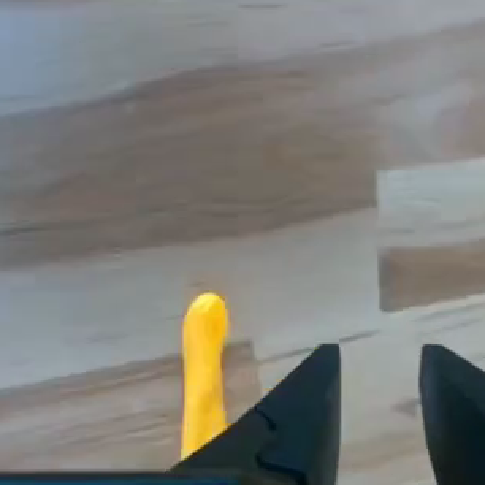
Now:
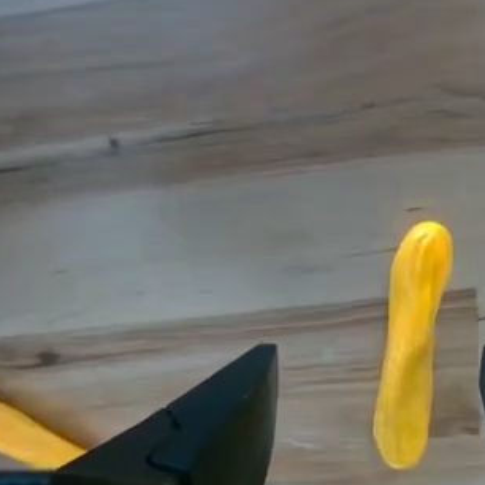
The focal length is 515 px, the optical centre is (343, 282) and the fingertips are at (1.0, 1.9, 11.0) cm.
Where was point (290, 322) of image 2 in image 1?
[102, 382]
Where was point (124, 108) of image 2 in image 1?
out of view
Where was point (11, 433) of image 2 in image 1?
out of view
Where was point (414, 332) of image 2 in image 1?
[206, 378]
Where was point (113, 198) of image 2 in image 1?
out of view
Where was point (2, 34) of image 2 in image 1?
out of view
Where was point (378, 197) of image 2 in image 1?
[166, 277]
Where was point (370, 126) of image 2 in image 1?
[157, 223]
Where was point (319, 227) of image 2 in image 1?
[120, 302]
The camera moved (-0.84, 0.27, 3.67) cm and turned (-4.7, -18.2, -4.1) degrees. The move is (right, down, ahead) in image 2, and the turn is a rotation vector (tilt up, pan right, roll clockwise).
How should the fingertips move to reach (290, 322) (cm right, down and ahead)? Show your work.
Same point in image 1: (102, 382)
Lens distortion: small, but the shift is too small to rely on once the turn is undone
Estimated depth ≈ 12.1 cm
Right of the camera = (x - centre x) * depth / focal length = (290 - 343) * 12.1 / 515 = -1.2 cm
Down from the camera = (y - centre y) * depth / focal length = (322 - 282) * 12.1 / 515 = 0.9 cm
From the fingertips = (right, down, depth) - fingertips = (-1.2, 0.9, 12.1) - (1.0, 1.9, 11.0) = (-2.2, -1.0, 1.1) cm
Would closing now pinch that exact spot? maybe
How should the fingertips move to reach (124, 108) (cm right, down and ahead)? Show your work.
Same point in image 1: out of view, so can't triangulate
Estimated depth ≈ 10.0 cm
Right of the camera = (x - centre x) * depth / focal length = (124 - 343) * 10.0 / 515 = -4.3 cm
Down from the camera = (y - centre y) * depth / focal length = (108 - 282) * 10.0 / 515 = -3.4 cm
From the fingertips = (right, down, depth) - fingertips = (-4.3, -3.4, 10.0) - (1.0, 1.9, 11.0) = (-5.3, -5.3, -1.0) cm
Would closing now pinch that exact spot? no
